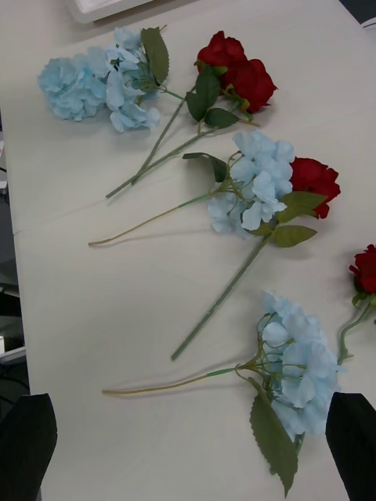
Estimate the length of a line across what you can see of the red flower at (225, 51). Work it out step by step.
Actual span ≈ 5.2 cm
Edge pixels: (217, 65), (233, 38)
Span in the image = √((233 − 217)² + (65 − 38)²) = 31 px
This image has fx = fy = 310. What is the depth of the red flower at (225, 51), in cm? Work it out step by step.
Depth = focal length × actual span ÷ span in the image = 310 × 5.2 ÷ 31 = 52.0 cm
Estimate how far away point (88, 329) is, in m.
0.435
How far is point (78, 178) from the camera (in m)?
0.535
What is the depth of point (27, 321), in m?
0.452
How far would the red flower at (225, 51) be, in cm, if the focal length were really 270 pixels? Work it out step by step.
Depth = focal length × actual span ÷ span in the image = 270 × 5.2 ÷ 31 = 45.3 cm
